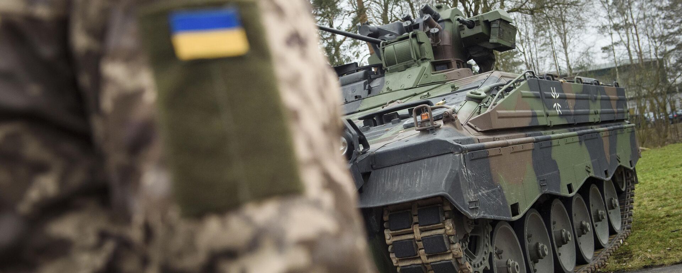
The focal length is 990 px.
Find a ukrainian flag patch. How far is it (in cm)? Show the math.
Pixel: (208, 33)
Endpoints: (170, 32), (245, 35)
Apparent span = √((245 − 170)² + (35 − 32)²) = 75 px
Actual span ≈ 5.8 cm
Distance = focal length × actual span / apparent span = 990 × 5.8 / 75 = 76.6 cm
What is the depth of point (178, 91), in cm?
76.4
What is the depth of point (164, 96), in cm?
76.4
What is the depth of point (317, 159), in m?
0.804
